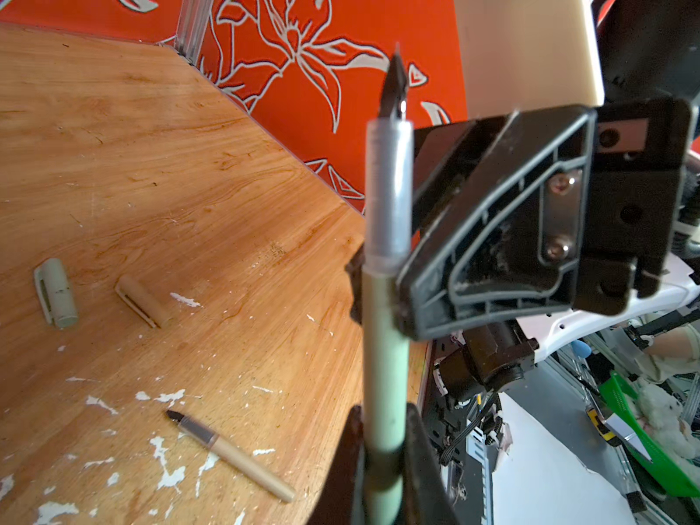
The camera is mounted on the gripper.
Q1. What's the 3D distance pixel x=259, y=81 to pixel x=560, y=428 (centimeters)? Digits only.
A1. 92.2

Q2. What distance separates pixel x=446, y=286 from the camera (centimeters)? Digits only.
A2. 7.0

Q3. Pixel x=27, y=484 is how far from the camera (centimeters)? Digits only.
A3. 20.4

Q4. What's the z-distance of pixel x=197, y=305 from the camera (centimeters)? Digits only.
A4. 32.4

Q5. What depth would a depth sensor at the camera report for pixel x=259, y=81 (centimeters)? Digits only.
A5. 66.3

Q6. Could you estimate how far pixel x=560, y=428 is from the camera (centimeters)? Digits only.
A6. 55.1

Q7. camera to pixel x=369, y=340 distance pls
Give it in centimeters. Digits only.
A7. 6.4

